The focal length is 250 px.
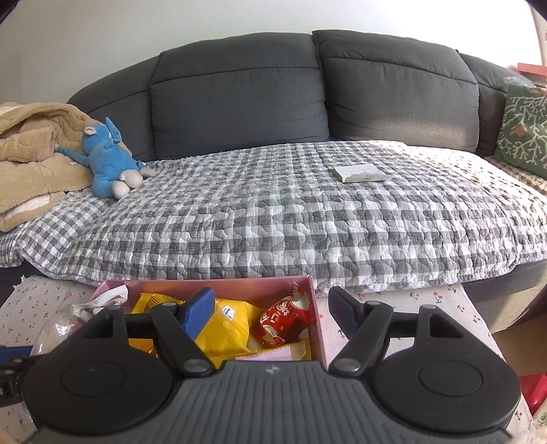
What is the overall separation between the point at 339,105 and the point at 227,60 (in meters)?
0.384

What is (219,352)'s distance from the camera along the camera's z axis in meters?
0.165

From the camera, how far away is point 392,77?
0.609 meters

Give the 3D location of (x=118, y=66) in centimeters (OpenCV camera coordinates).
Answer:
(-68.0, -74.0, 80.1)

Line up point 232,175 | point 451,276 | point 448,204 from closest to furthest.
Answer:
1. point 451,276
2. point 448,204
3. point 232,175

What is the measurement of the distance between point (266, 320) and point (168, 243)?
0.587ft

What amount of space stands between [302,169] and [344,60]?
476 mm

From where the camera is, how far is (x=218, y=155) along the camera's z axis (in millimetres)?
677

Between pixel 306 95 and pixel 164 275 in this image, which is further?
pixel 306 95

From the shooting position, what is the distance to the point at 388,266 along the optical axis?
0.867 feet

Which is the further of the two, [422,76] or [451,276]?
[422,76]

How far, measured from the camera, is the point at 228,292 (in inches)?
10.07

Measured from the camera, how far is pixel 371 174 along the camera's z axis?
355 mm

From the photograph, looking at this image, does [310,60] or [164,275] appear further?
[310,60]

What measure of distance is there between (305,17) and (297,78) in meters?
0.368

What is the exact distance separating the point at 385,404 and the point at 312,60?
875 millimetres

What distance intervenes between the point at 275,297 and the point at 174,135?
2.169 ft

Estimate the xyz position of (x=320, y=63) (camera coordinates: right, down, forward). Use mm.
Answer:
(160, -544, 680)

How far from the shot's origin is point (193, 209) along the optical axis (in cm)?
36.8

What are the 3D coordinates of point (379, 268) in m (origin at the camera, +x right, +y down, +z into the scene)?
(0.121, 0.041, 0.263)

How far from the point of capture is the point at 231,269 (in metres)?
0.291

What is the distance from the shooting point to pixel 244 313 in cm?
21.8

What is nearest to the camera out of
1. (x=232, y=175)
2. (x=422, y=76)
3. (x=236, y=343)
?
(x=236, y=343)
